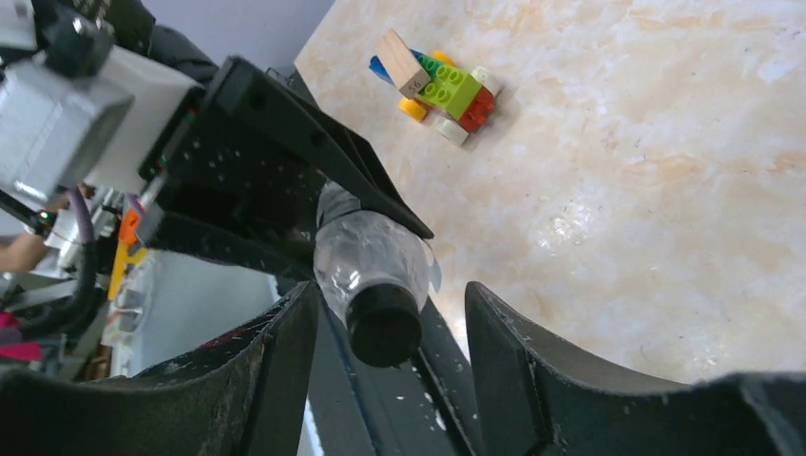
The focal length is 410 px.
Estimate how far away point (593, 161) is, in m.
0.269
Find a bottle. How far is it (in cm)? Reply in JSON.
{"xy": [371, 261], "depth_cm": 17.8}
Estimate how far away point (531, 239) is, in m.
0.282
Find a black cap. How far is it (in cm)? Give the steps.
Location: (384, 328)
Opposite edges: (376, 285), (392, 366)
Size in pixels = √((392 − 376)² + (366 − 285)²) = 83 px
Physical size ≈ 3.2 cm
Distance = focal length × physical size ÷ size in pixels = 410 × 3.2 ÷ 83 = 15.8 cm
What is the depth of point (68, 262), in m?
1.221
